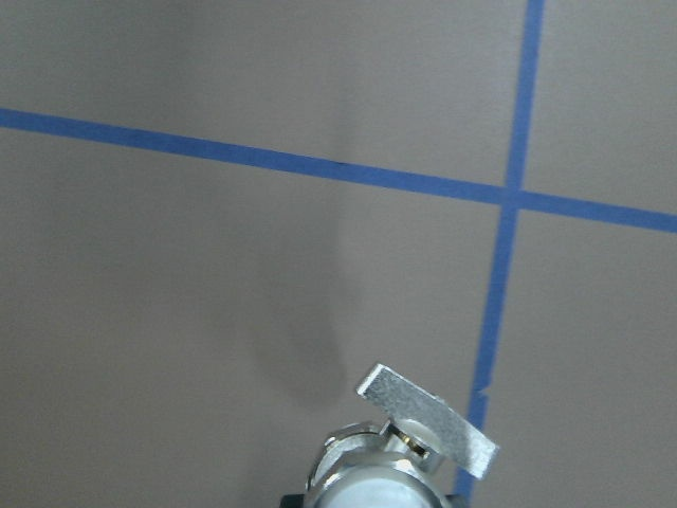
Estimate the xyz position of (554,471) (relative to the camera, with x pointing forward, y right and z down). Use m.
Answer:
(0.259, 0.114, 0.114)

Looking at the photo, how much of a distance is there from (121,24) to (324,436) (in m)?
0.247

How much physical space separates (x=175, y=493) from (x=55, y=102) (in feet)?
0.719

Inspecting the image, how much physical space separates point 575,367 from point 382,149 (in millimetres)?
156

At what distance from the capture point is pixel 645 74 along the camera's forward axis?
271 mm

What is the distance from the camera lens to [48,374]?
0.852 feet

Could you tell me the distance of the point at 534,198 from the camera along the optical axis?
10.54 inches

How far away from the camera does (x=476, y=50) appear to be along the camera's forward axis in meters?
0.270

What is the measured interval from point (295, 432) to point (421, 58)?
213mm

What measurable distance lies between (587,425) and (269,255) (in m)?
0.192

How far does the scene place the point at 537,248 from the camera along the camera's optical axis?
26.6 cm

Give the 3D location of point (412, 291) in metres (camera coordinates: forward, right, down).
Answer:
(0.262, 0.039, 0.019)

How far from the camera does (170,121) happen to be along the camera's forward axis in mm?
267

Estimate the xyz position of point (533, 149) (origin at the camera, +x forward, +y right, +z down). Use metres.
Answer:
(0.269, 0.107, -0.058)

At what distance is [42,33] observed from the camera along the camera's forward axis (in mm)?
262

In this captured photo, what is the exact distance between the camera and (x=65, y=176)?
26.3 centimetres

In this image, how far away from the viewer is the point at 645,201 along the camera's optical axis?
0.878 ft

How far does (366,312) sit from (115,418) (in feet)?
0.472
